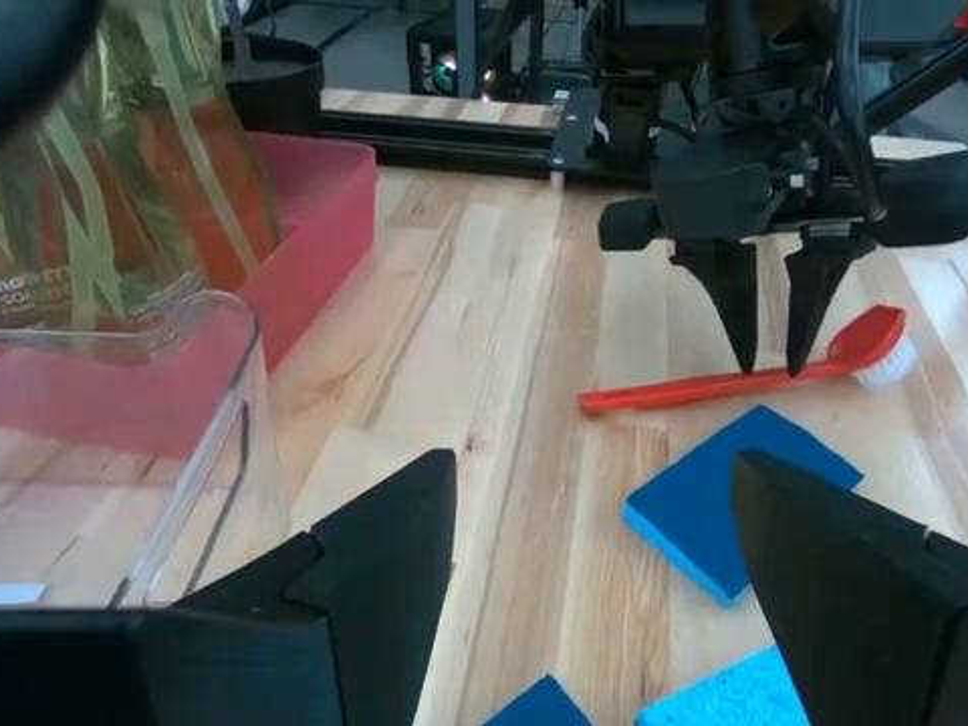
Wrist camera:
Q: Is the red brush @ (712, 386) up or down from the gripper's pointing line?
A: down
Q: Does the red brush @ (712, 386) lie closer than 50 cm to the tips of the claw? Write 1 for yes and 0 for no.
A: 1
